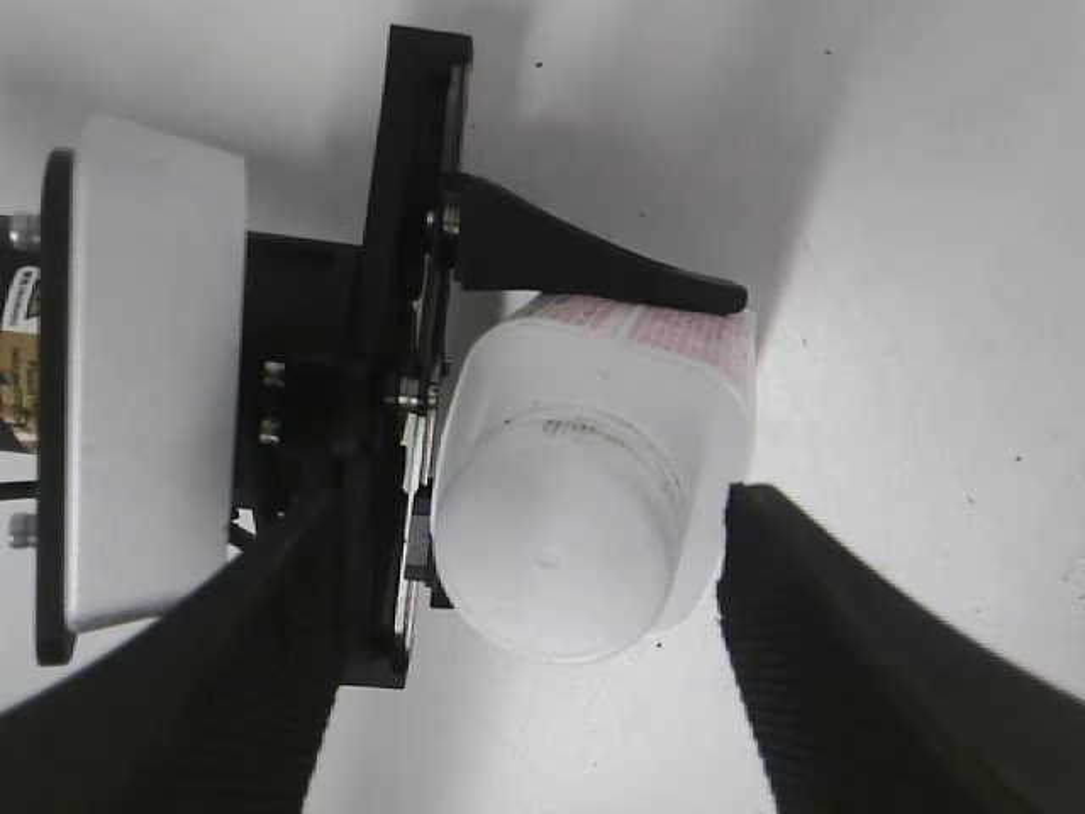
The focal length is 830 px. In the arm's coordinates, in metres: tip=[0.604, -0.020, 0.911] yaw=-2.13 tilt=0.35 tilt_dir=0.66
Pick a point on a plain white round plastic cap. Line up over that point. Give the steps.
Plain white round plastic cap: at (555, 538)
Going straight down, the gripper lands at: (553, 526)
Offset right in the image ≈ 0.000 m
Offset up in the image ≈ -0.002 m
Image right, in the arm's axes = (cos(yaw), sin(yaw)) = (cos(-2.13), sin(-2.13)) = (-0.531, -0.848)
Image up, in the arm's axes = (-sin(yaw), cos(yaw)) = (0.848, -0.531)
Move = offset right · image right + offset up · image up = 0.000 · (-0.531, -0.848) + (-0.002) · (0.848, -0.531) = (-0.002, 0.001) m
Target = tip + move = (0.604, -0.020) + (-0.002, 0.001) = (0.602, -0.019) m
Distance to move = √((-0.002)² + 0.001²) = 0.002 m
Lined up before the move (within 0.02 m)? 0.002 < 0.02, so yes
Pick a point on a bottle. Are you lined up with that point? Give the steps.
Bottle: at (597, 441)
Going straight down, the gripper lands at: (553, 526)
Offset right in the image ≈ 0.005 m
Offset up in the image ≈ 0.011 m
Image right, in the arm's axes = (cos(yaw), sin(yaw)) = (cos(-2.13), sin(-2.13)) = (-0.531, -0.848)
Image up, in the arm's axes = (-sin(yaw), cos(yaw)) = (0.848, -0.531)
Move = offset right · image right + offset up · image up = 0.005 · (-0.531, -0.848) + 0.011 · (0.848, -0.531) = (0.007, -0.010) m
Target = tip + move = (0.604, -0.020) + (0.007, -0.010) = (0.611, -0.030) m
Distance to move = √(0.007² + (-0.010)²) = 0.012 m
Lined up (within 0.02 m)? 0.012 < 0.02, so yes
